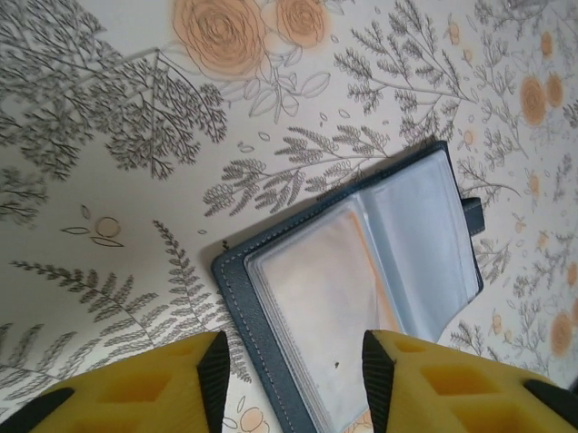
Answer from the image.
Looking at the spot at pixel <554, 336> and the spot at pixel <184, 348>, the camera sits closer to the spot at pixel <184, 348>.
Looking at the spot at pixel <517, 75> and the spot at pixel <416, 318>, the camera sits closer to the spot at pixel <416, 318>.
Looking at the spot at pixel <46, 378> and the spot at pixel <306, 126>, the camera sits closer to the spot at pixel <46, 378>.
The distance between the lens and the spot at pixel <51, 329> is 0.11 m.
